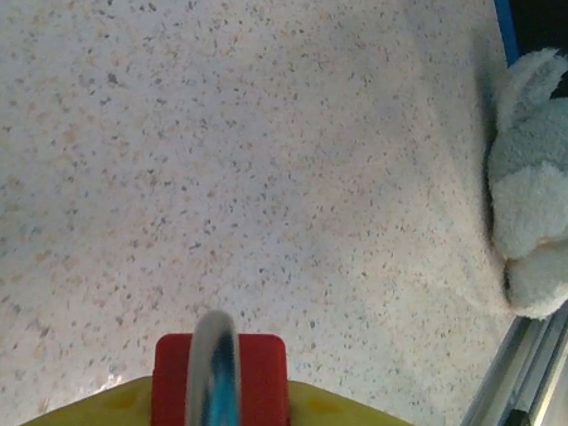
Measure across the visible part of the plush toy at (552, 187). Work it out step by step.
Physical span ≈ 19.8 cm
Edges: (552, 49), (552, 311)
Span in pixels = 311 − 49 = 262 px
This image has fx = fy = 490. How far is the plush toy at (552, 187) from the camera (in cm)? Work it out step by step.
Depth = focal length × physical span / span in pixels = 490 × 19.8 / 262 = 37.0 cm
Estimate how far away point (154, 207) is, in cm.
17.9
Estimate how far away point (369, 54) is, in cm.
28.0
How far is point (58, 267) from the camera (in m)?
0.155
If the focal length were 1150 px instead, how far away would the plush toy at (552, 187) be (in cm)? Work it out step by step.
Depth = focal length × physical span / span in pixels = 1150 × 19.8 / 262 = 86.9 cm
